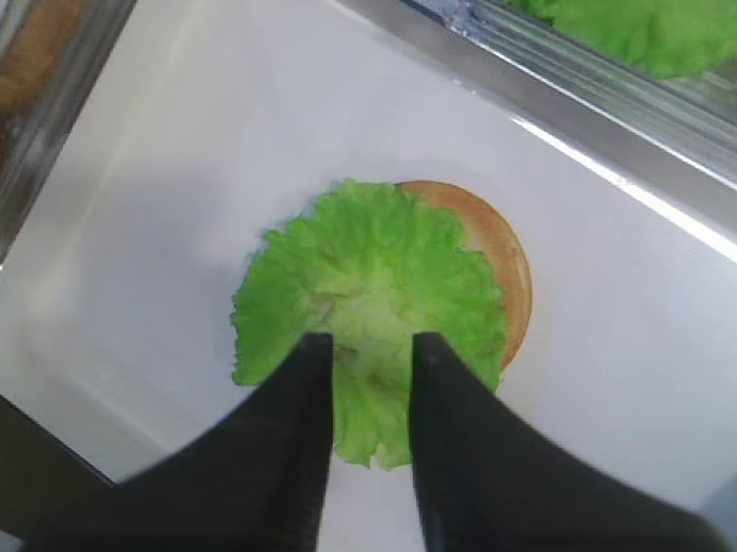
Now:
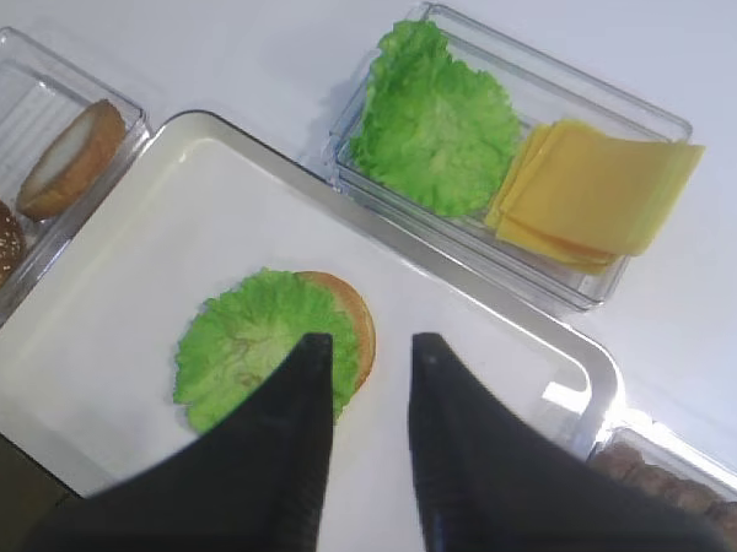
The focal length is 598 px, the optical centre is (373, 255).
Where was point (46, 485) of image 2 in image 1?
[88, 481]
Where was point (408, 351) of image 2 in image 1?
[583, 303]
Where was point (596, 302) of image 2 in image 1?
out of view
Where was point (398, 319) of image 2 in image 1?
[567, 252]
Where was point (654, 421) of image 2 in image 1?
out of view
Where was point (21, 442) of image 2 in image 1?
[51, 423]
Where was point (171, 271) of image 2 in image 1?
[215, 180]
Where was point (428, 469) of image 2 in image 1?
on the gripper
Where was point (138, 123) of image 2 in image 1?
out of view
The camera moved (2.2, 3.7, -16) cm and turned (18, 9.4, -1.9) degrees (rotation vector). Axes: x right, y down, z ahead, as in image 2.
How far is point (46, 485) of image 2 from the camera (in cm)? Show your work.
Match in image 1: (88, 481)
Lens distortion: small
With the camera's turn undone = (88, 481) rotated by (-18, -9.4, 1.9) degrees = (-138, 765)
Parallax in y = 765 − 485 = 280 px
Pixels from centre = 765 − 255 = 510 px
Depth = (focal length × move down − pixels from centre × move ahead) / parallax = (598 × 3.7 − 510 × (-16)) / 280 = (2212.6 − (-8160)) / 280 = 10372.6 / 280 = 37.0 cm
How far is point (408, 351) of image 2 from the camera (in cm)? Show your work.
Match in image 1: (583, 303)
Lens distortion: small
With the camera's turn undone = (583, 303) rotated by (-18, -9.4, 1.9) degrees = (484, 503)
Parallax in y = 503 − 351 = 152 px
Pixels from centre = 503 − 255 = 248 px
Depth = (focal length × move down − pixels from centre × move ahead) / parallax = (598 × 3.7 − 248 × (-16)) / 152 = (2212.6 − (-3968)) / 152 = 6180.6 / 152 = 40.7 cm
